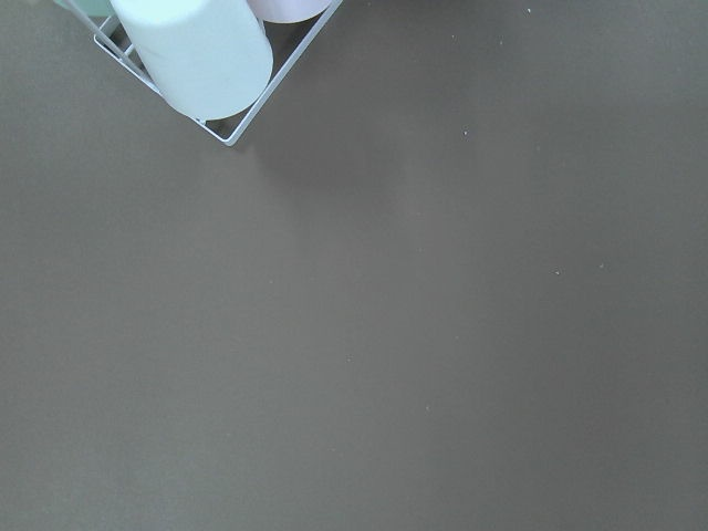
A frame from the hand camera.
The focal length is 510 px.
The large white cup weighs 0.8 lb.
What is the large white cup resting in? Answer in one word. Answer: Rack
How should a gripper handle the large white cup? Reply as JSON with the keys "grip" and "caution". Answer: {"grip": "hold it gently but firmly around its sides", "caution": "lift it slowly so it does not knock against the things beside it"}
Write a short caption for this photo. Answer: Pale cups in a white wire rack at the edge of a mostly empty dark grey surface.
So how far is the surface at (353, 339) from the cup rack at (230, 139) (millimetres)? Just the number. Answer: 182
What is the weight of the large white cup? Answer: 0.8 lb
